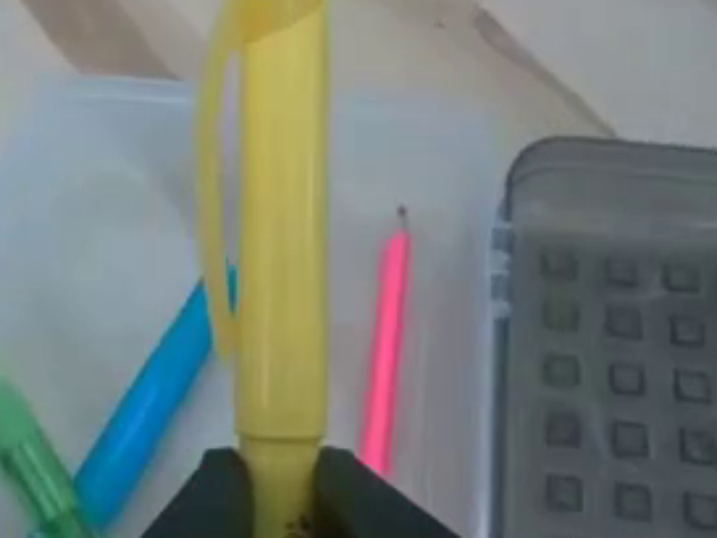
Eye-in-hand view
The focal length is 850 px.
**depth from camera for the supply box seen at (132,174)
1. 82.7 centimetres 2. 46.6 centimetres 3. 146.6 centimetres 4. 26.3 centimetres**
4.

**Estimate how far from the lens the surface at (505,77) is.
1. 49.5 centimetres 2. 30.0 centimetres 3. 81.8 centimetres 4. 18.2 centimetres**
2.

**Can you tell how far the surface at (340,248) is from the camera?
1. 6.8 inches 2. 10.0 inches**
2.

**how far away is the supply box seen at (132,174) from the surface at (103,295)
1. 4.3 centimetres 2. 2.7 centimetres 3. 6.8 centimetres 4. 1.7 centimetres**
1.

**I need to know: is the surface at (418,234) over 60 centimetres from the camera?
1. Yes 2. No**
2.

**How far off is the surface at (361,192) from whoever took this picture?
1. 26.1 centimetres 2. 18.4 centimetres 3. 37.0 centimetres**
1.

